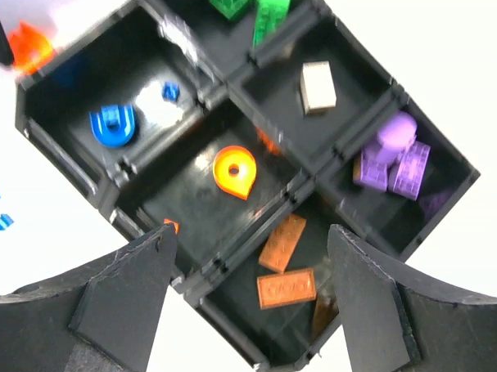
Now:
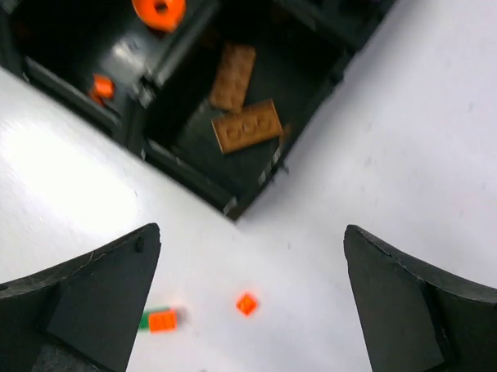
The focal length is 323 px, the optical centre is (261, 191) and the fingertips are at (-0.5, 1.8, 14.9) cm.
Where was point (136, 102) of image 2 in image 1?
[207, 278]
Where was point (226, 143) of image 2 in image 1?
[266, 299]
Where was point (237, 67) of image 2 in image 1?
[287, 235]
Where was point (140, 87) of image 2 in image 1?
[214, 267]
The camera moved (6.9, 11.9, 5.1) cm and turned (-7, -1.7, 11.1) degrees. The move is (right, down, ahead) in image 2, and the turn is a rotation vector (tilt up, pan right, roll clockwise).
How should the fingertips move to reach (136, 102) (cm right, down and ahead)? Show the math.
Match in image 1: (207, 278)
Lens distortion: small
Without the rotation = (207, 278) rotated by (7, 1.7, -11.1) degrees = (231, 244)
Disparity in y = 244 − 102 = 142 px
Pixels from centre = 244 − 191 = 53 px
Depth = (focal length × move down − pixels from centre × move ahead) ÷ disparity = (323 × 11.9 − 53 × 5.1) ÷ 142 = (3843.7 − 270.3) ÷ 142 = 3573.4 ÷ 142 = 25.2 cm
Right of the camera = (x − centre x) × depth ÷ focal length = (136 − 261) × 25.2 ÷ 323 = -9.8 cm
Down from the camera = (y − centre y) × depth ÷ focal length = (102 − 191) × 25.2 ÷ 323 = -6.9 cm
From the fingertips = (right, down, depth) − fingertips = (-9.8, -6.9, 25.2) − (-0.5, 1.8, 14.9) = (-9.3, -8.7, 10.3) cm
Between the fingers? no
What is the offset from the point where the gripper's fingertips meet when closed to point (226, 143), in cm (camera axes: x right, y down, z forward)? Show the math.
Match in image 1: (266, 299)
Lens distortion: small
Without the rotation = (266, 299) rotated by (7, 1.7, -11.1) degrees = (292, 253)
Disparity in y = 253 − 143 = 110 px
Pixels from centre = 253 − 191 = 62 px
Depth = (focal length × move down − pixels from centre × move ahead) ÷ disparity = (323 × 11.9 − 62 × 5.1) ÷ 110 = (3843.7 − 316.2) ÷ 110 = 3527.5 ÷ 110 = 32.1 cm
Right of the camera = (x − centre x) × depth ÷ focal length = (226 − 261) × 32.1 ÷ 323 = -3.5 cm
Down from the camera = (y − centre y) × depth ÷ focal length = (143 − 191) × 32.1 ÷ 323 = -4.8 cm
From the fingertips = (right, down, depth) − fingertips = (-3.5, -4.8, 32.1) − (-0.5, 1.8, 14.9) = (-3.0, -6.6, 17.2) cm
Between the fingers? no
